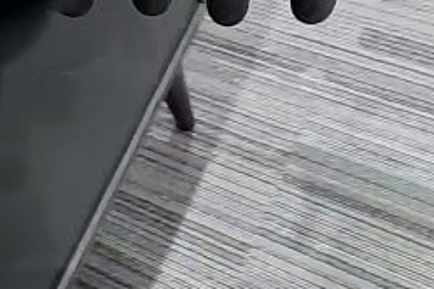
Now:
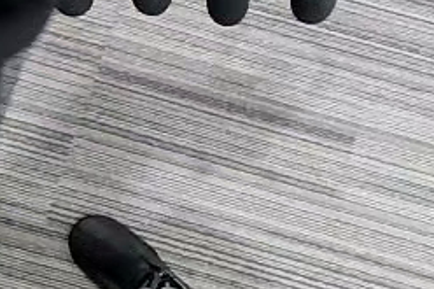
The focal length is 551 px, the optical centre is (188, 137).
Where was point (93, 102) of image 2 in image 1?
[273, 211]
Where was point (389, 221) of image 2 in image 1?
out of view
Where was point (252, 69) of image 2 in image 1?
out of view
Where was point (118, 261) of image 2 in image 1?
out of view
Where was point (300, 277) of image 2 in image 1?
out of view
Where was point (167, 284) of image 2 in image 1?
out of view
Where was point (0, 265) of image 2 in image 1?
out of view
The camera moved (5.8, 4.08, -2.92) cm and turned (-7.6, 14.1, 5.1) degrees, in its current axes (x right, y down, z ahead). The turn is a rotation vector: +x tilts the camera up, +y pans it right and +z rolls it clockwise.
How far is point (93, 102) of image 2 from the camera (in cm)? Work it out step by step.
Match in image 1: (273, 211)
Lens distortion: small
Corrected for the turn = (273, 211) rotated by (7.6, -14.1, -5.1) degrees = (139, 135)
Disparity in x = 139 - 93 = 46 px
Pixels from centre = 139 - 188 = -49 px
Depth = (focal length × move right - pixels from centre × move ahead) / disparity = (551 × 5.8 - (-49) × (-2.92)) / 46 = (3195.8 - 143.08) / 46 = 3052.72 / 46 = 66.4 cm
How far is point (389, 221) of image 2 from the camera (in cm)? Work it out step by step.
Match in image 1: out of view, so can't triangulate
Depth ≈ 63.8 cm
